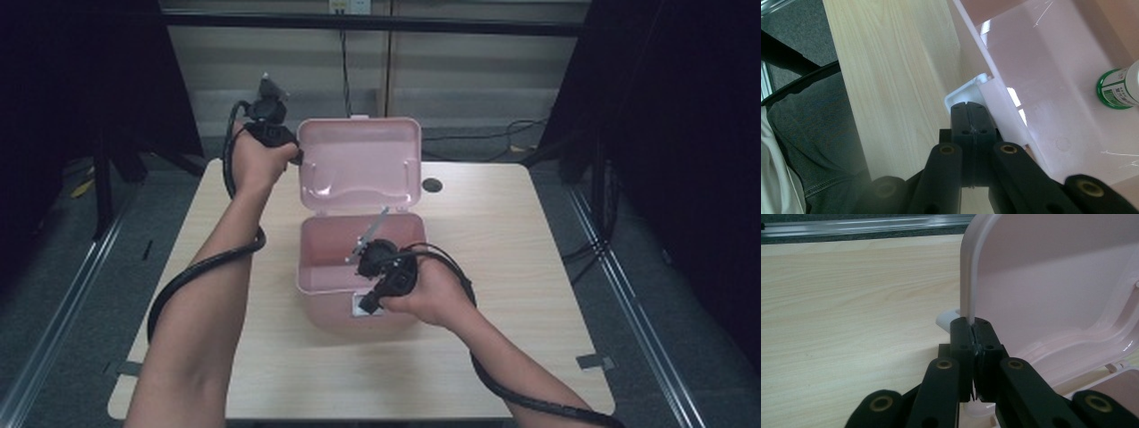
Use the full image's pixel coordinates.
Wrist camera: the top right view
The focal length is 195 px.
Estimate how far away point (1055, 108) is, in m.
0.198
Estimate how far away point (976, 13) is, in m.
0.206
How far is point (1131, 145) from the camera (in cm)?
18.4
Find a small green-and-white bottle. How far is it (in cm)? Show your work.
Pixel: (1117, 87)
Edge pixels: (1117, 68), (1117, 109)
Size in the image = 109 - 68 = 41 px
True size ≈ 3.6 cm
Distance = focal length * true size / size in the image = 195 * 3.6 / 41 = 17.1 cm
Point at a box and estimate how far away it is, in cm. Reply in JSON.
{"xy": [1051, 110], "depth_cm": 19.8}
